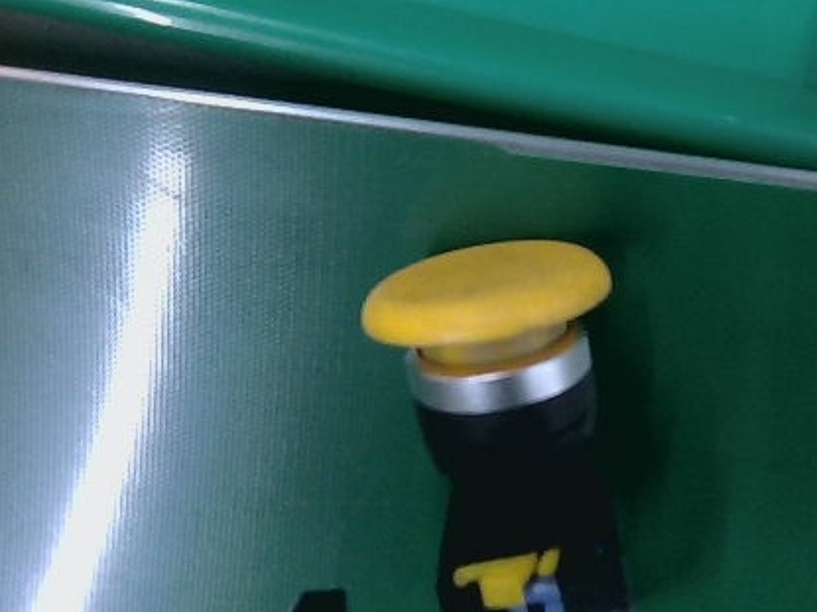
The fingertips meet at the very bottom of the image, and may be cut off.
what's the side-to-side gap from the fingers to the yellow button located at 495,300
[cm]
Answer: 1.8 cm to the left
